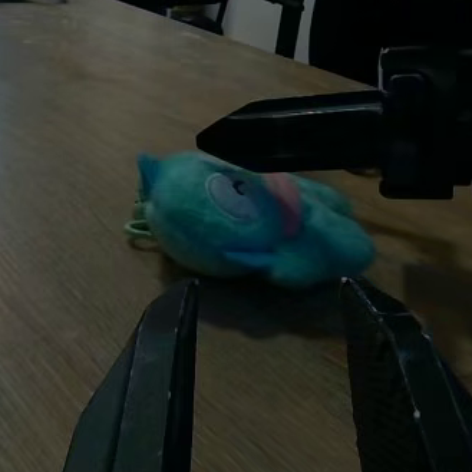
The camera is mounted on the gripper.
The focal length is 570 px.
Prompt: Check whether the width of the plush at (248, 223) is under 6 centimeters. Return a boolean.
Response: true

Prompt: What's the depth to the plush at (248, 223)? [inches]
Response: ~9.0 inches

